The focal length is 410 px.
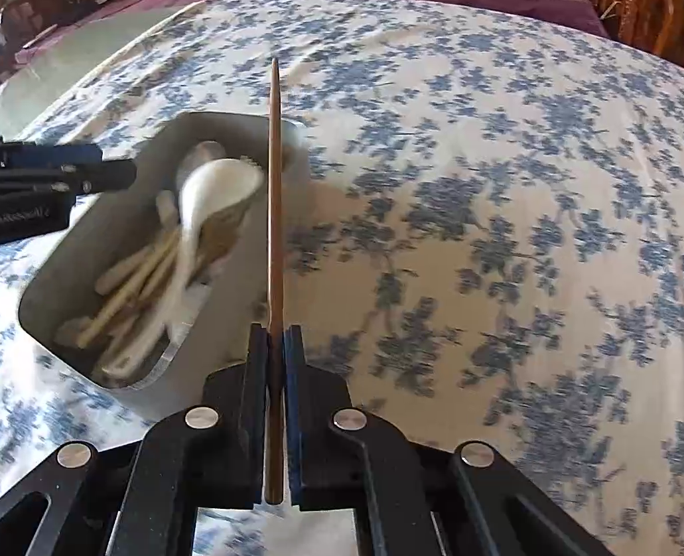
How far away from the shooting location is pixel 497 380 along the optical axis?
20.9 centimetres

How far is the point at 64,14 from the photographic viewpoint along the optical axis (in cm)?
119.6

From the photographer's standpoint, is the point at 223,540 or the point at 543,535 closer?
the point at 543,535

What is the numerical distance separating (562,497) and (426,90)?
36.2 cm

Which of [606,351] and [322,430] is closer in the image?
[322,430]

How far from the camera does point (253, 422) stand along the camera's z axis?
82 millimetres

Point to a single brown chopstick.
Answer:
[274, 202]

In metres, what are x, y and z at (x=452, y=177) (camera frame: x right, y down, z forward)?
(0.086, -0.074, 0.298)

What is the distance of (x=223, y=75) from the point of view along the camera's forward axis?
1.399ft

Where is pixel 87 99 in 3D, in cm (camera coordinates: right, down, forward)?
(-34.2, -24.1, 44.0)

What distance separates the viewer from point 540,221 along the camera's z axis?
26.9 centimetres

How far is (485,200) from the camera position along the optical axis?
283mm

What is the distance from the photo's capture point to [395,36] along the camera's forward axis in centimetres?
45.3

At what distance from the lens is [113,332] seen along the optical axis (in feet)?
0.76

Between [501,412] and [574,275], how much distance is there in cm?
10.8

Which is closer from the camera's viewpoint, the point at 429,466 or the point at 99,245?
the point at 429,466

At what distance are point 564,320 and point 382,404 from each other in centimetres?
12.3

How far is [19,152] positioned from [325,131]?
248 mm
